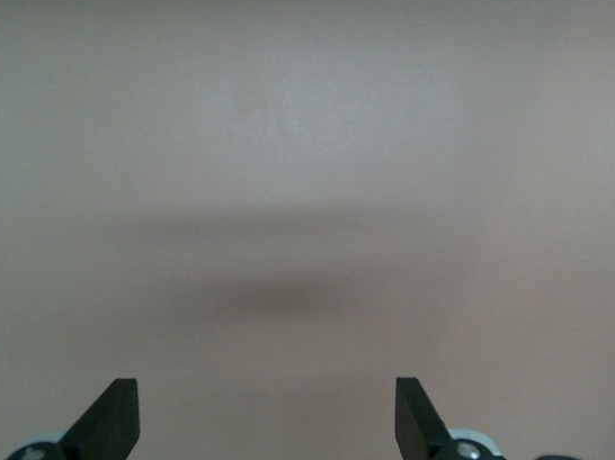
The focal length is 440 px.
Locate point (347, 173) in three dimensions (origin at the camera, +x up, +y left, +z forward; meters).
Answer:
(0.062, -0.043, 0.479)

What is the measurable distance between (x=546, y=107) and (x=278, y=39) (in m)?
0.293

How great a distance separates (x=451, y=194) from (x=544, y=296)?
0.173 meters

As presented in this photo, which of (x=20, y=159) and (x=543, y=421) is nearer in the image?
(x=20, y=159)

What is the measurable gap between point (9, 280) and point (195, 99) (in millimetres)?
295

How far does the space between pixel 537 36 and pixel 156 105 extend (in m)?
0.404

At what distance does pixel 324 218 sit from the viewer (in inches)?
19.31

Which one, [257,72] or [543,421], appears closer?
[257,72]

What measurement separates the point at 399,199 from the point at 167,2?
0.318 meters

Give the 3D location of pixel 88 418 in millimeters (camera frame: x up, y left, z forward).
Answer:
(-53, 61, 120)

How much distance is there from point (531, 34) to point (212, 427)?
577 millimetres

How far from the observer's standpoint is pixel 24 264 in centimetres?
47.8

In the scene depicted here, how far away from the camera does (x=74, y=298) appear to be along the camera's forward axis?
49.2 cm

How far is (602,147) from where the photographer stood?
481 millimetres

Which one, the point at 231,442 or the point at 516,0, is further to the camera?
the point at 231,442

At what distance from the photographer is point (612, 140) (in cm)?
47.9

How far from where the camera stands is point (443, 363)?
54.0cm

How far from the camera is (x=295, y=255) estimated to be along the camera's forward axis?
49.9 cm

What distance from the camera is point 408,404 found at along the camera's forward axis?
133mm

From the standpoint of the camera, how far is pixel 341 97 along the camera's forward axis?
1.508ft

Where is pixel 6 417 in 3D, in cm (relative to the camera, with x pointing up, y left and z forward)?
(-22.7, 36.4, 51.7)
